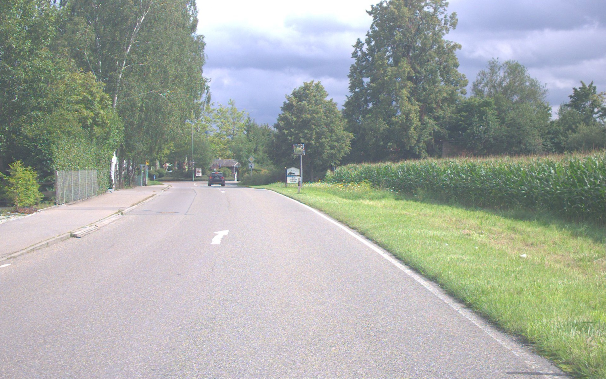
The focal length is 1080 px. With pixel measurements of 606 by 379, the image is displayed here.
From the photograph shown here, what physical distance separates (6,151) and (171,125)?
31354 mm

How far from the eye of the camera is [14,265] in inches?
695

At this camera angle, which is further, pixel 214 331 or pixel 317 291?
pixel 317 291

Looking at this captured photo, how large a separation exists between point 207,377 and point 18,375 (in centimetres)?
143

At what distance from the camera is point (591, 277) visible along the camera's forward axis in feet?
52.3

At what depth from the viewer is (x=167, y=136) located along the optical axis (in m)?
78.8

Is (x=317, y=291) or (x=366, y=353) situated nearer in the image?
(x=366, y=353)

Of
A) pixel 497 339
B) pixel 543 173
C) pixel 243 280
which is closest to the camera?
pixel 497 339

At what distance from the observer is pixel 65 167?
1535 inches

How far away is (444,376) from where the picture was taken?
808 centimetres

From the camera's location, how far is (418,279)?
1555 centimetres

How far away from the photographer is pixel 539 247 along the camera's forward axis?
22.2 m

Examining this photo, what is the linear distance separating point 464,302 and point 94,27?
5360 cm

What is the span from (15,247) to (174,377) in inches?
524

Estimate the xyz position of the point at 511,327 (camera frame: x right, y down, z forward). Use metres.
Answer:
(2.01, 1.34, 10.29)

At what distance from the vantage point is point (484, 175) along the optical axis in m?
43.6

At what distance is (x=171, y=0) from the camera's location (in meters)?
65.0

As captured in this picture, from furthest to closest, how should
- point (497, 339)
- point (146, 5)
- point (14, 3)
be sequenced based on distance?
point (146, 5), point (14, 3), point (497, 339)

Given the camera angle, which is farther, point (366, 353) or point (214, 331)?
point (214, 331)

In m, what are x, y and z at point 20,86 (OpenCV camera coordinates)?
(-10.63, -3.72, 40.91)

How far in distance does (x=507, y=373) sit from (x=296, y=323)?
10.2 feet

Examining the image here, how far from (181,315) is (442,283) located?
4.71m

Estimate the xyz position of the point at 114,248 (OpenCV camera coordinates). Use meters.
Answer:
(-3.65, 1.23, 21.15)
